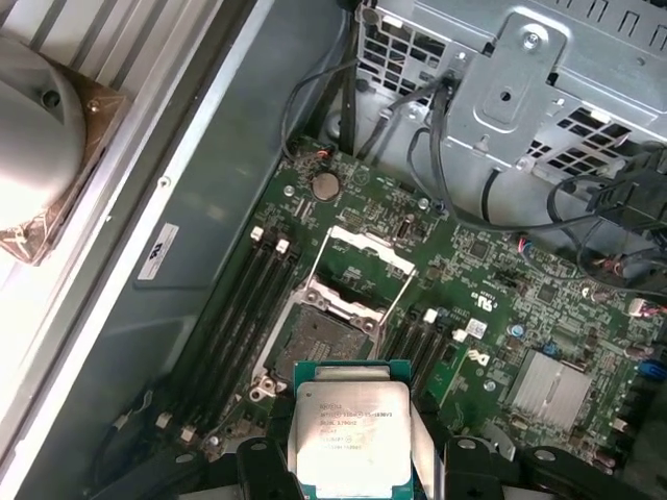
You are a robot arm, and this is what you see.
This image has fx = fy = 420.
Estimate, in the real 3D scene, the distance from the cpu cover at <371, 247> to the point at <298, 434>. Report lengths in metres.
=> 0.18
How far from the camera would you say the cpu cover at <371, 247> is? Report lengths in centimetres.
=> 31
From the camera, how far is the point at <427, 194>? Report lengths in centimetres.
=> 30
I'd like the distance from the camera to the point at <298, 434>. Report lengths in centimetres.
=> 15
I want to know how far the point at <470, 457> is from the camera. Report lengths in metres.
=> 0.10
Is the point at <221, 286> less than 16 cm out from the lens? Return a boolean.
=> False
